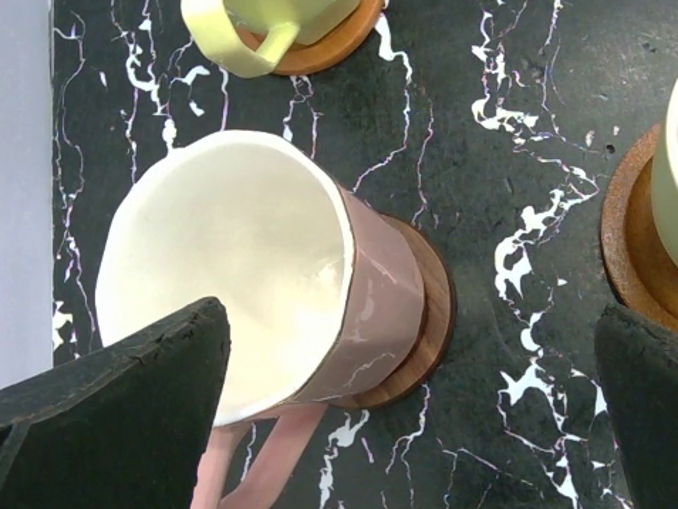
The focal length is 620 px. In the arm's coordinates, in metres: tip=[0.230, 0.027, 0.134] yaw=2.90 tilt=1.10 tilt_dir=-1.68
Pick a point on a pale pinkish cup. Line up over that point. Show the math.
Pale pinkish cup: pixel (240, 228)
Going straight down, the gripper lands at: (484, 334)
Error right in the picture ≈ -0.070 m
Error up in the picture ≈ 0.032 m
Picture right, in the arm's axes = (cos(yaw), sin(yaw)) = (cos(2.90), sin(2.90)) = (-0.971, 0.239)
Picture up, in the arm's axes = (-sin(yaw), cos(yaw)) = (-0.239, -0.971)
Move = error right × picture right + error up × picture up = -0.070 × (-0.971, 0.239) + 0.032 × (-0.239, -0.971) = (0.060, -0.048) m
Goal = tip + move = (0.230, 0.027) + (0.060, -0.048) = (0.290, -0.021) m
Length of the move = √(0.060² + (-0.048)²) = 0.077 m
Lined up already (within 0.02 m)? 0.077 ≥ 0.02, so no
